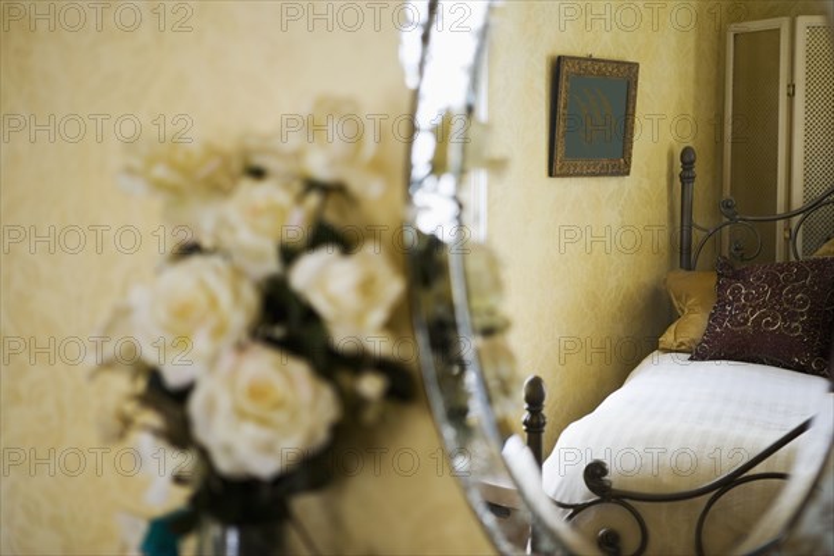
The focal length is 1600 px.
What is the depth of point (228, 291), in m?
1.05
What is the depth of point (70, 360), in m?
1.35
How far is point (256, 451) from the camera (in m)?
1.04
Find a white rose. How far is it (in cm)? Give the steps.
Pixel: (260, 412)
Opposite edges: (193, 427), (335, 395)
Apparent size = sqrt((335 - 193)**2 + (427 - 395)**2) = 146 px
Real size ~ 9.5 cm
Distance = focal length * real size / apparent size = 1600 * 9.5 / 146 = 104.1 cm
